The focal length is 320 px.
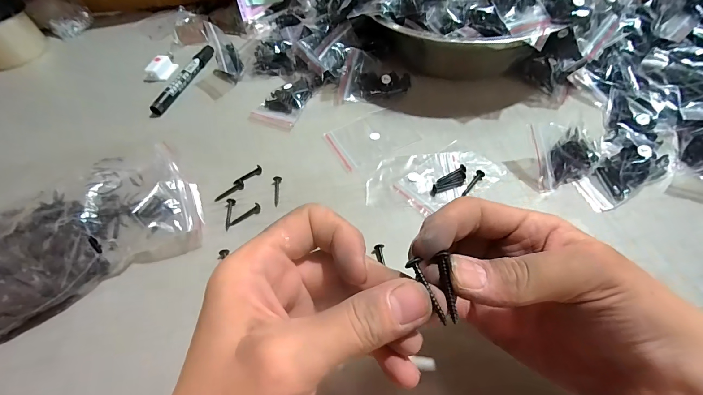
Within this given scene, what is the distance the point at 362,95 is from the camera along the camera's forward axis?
37.6cm

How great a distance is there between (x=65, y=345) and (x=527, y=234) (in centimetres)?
33.4

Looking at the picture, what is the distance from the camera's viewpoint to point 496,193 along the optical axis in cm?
28.3

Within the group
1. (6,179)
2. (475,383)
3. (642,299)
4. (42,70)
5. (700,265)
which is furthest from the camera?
(42,70)

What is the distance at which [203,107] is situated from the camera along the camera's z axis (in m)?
0.40

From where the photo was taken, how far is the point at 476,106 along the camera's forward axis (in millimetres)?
354

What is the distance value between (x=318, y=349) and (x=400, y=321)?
37 mm

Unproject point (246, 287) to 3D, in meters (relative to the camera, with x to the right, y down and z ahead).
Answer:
(-0.043, 0.037, 0.135)

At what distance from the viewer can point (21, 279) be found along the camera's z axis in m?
0.23

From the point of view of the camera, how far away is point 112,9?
0.56 metres

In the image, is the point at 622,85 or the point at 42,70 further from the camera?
the point at 42,70

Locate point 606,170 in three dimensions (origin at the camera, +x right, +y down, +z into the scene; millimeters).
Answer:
(221, -23, 281)

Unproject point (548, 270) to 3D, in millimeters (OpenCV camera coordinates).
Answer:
(86, 32, 142)

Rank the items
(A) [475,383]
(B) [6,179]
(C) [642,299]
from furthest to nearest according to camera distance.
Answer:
(B) [6,179] > (A) [475,383] > (C) [642,299]

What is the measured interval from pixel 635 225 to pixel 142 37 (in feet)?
2.19

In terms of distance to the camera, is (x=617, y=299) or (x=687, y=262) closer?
(x=617, y=299)

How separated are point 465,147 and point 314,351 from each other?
0.26 metres

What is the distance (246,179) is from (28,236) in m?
0.16

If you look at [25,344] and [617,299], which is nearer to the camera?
[617,299]

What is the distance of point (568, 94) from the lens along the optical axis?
0.35 m

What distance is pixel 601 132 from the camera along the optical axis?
1.036 feet

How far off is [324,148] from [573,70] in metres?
0.28

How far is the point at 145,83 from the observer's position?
0.44 m
